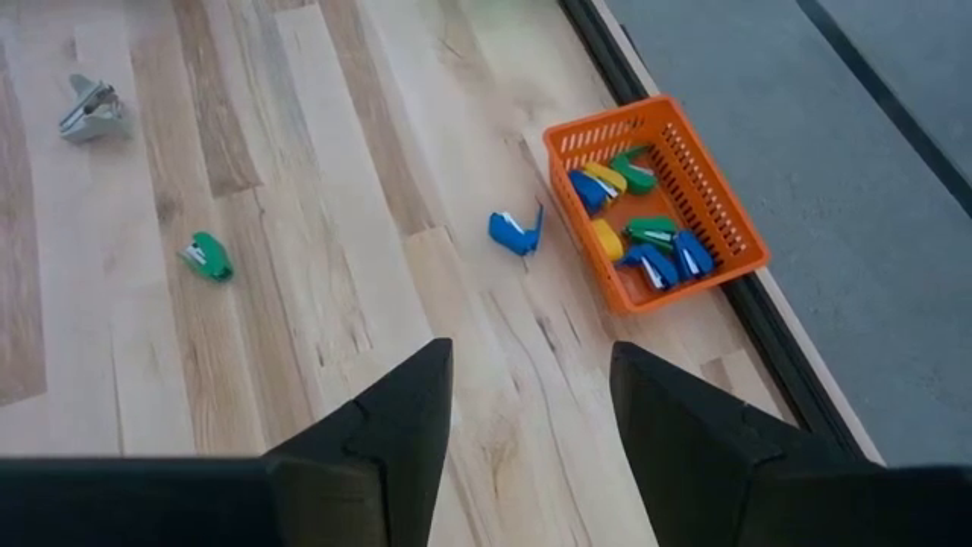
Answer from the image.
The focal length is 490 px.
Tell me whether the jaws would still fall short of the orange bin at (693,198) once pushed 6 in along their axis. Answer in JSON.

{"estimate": true}

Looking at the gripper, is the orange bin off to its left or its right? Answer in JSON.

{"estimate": "right"}

